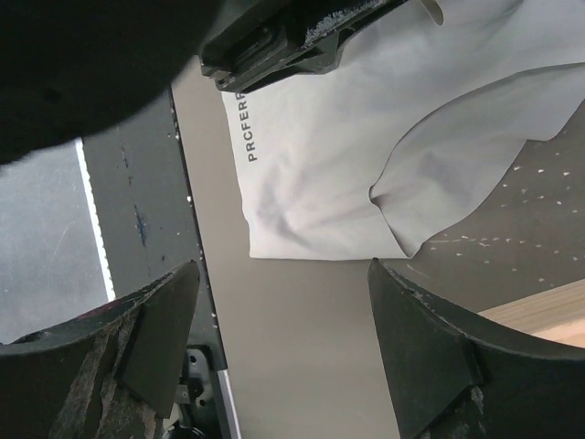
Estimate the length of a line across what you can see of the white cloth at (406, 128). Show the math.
Actual size ≈ 21.3 cm
Endpoints: (231, 134), (562, 124)
Apparent size = √((562 - 231)² + (134 - 124)²) = 331 px
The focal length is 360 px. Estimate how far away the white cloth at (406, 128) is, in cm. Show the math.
Depth = focal length × actual size / apparent size = 360 × 21.3 / 331 = 23.2 cm
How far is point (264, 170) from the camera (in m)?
0.27
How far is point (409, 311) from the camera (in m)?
0.10
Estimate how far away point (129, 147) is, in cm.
32.2
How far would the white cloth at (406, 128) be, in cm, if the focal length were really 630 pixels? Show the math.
Depth = focal length × actual size / apparent size = 630 × 21.3 / 331 = 40.5 cm
